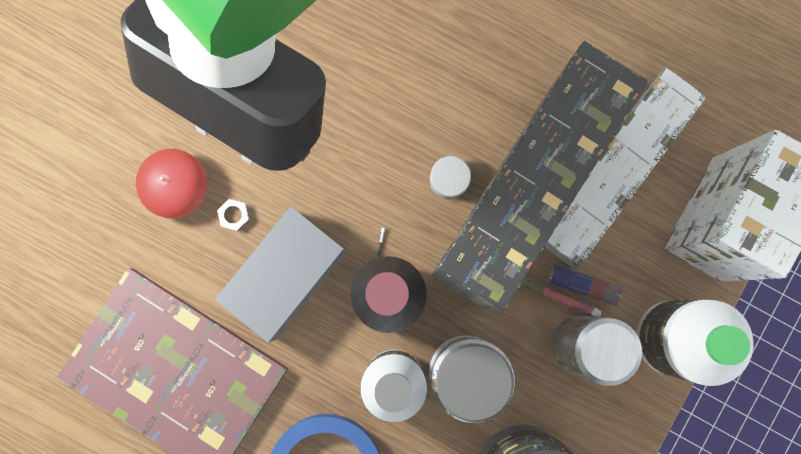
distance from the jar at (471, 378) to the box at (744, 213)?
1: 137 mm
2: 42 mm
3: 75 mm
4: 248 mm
4

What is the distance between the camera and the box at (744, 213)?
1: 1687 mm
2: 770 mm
2

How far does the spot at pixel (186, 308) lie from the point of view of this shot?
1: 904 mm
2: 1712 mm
1

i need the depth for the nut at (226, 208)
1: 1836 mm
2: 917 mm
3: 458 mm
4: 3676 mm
2

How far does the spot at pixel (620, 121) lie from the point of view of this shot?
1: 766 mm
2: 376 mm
1

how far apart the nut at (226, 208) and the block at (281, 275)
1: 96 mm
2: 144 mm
1

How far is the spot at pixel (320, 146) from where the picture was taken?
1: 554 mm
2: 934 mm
2

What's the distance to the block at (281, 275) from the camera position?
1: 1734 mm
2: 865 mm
2

